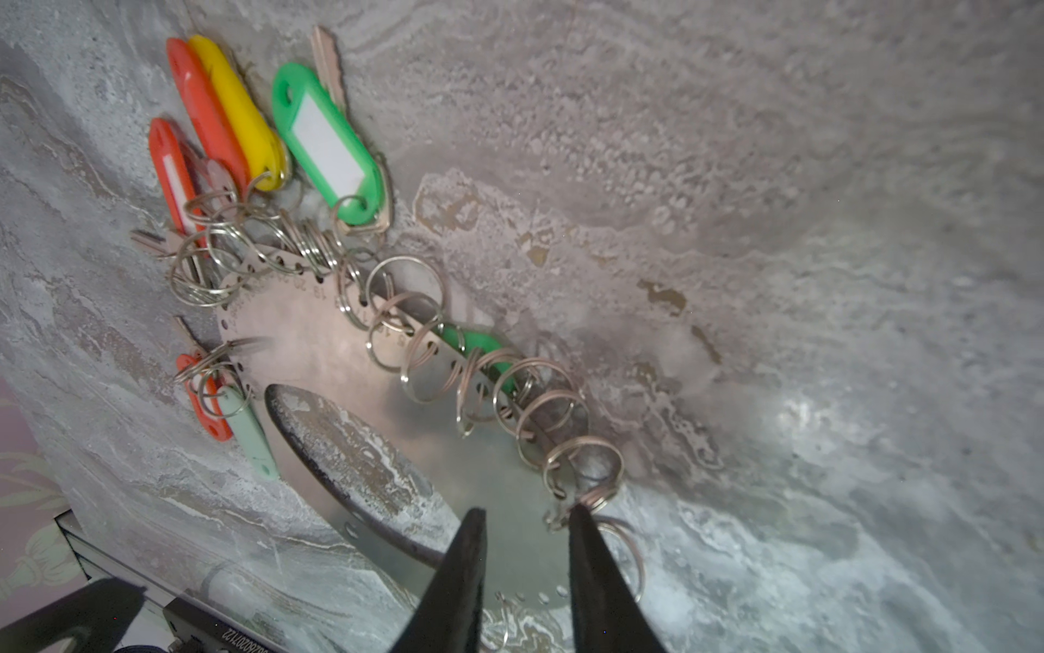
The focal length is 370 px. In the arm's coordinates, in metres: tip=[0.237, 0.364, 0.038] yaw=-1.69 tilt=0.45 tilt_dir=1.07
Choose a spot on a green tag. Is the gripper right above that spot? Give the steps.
Green tag: pixel (321, 139)
Going straight down, the gripper lands at: (545, 480)
Offset right in the image ≈ -0.073 m
Offset up in the image ≈ 0.091 m
Image right, in the arm's axes = (cos(yaw), sin(yaw)) = (cos(-1.69), sin(-1.69)) = (-0.119, -0.993)
Image up, in the arm's axes = (-sin(yaw), cos(yaw)) = (0.993, -0.119)
Move = offset right × image right + offset up × image up = -0.073 × (-0.119, -0.993) + 0.091 × (0.993, -0.119) = (0.099, 0.062) m
Target = tip + move = (0.237, 0.364) + (0.099, 0.062) = (0.336, 0.426) m
Distance to move = √(0.099² + 0.062²) = 0.117 m
Lined up (within 0.02 m)? 0.117 ≥ 0.02, so no
